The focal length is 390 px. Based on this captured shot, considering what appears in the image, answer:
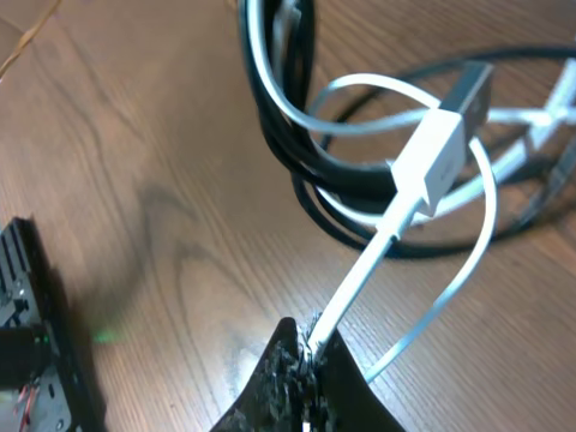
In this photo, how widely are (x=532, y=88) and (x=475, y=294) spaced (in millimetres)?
154

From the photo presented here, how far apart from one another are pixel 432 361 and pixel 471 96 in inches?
7.94

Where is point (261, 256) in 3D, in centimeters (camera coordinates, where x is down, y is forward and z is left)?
(3.5, 34.5, 2.3)

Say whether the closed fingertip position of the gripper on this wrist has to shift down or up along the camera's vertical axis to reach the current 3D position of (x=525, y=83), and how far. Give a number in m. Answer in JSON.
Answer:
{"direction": "up", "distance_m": 0.131}

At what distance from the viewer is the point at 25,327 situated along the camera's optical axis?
41.5cm

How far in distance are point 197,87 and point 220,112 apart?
0.186 feet

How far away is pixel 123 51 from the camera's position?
21.48 inches

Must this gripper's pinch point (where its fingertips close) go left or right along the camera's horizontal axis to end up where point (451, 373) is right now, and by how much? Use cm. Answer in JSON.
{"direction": "right", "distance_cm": 10.5}

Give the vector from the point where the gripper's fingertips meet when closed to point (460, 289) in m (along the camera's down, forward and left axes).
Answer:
(0.016, 0.166, -0.115)

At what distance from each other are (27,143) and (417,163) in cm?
67.1

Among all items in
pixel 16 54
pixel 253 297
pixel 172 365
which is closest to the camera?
pixel 253 297

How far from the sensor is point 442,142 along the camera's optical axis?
10.5cm

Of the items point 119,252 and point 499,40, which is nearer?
point 499,40

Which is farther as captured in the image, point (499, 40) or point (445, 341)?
point (499, 40)

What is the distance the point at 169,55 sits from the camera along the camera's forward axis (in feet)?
1.609

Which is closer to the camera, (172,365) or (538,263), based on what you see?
(538,263)

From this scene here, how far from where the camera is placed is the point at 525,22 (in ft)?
0.950

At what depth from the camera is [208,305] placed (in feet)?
1.173

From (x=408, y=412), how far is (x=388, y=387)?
0.064 ft

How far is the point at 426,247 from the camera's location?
279 mm

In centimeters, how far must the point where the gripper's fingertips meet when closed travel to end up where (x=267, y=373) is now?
2.3

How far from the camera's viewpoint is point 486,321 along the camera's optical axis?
249mm

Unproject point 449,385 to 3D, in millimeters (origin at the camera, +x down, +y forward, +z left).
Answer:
(110, 249, -105)

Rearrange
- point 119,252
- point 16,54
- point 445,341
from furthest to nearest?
1. point 16,54
2. point 119,252
3. point 445,341

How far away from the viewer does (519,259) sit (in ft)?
0.819

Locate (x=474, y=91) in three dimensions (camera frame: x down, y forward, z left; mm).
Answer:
(-37, 113, -55)

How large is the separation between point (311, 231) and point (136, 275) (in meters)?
0.205
